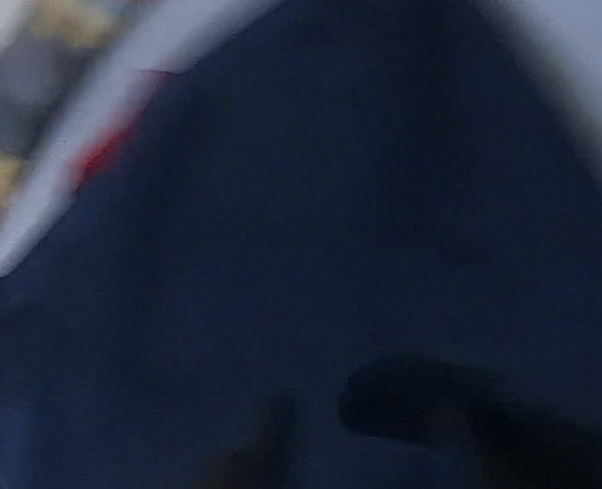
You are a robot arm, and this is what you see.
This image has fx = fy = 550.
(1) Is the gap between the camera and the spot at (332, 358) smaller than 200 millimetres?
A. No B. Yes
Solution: B.
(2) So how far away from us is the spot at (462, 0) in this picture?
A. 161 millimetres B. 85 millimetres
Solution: A.
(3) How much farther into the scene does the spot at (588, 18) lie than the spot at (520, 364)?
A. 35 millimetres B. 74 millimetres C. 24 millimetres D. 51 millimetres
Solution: C.
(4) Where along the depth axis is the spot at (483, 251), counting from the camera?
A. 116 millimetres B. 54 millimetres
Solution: A.
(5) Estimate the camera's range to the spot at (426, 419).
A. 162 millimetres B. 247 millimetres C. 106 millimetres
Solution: C.
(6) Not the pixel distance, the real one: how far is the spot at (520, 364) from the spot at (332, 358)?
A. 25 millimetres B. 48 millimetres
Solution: B.
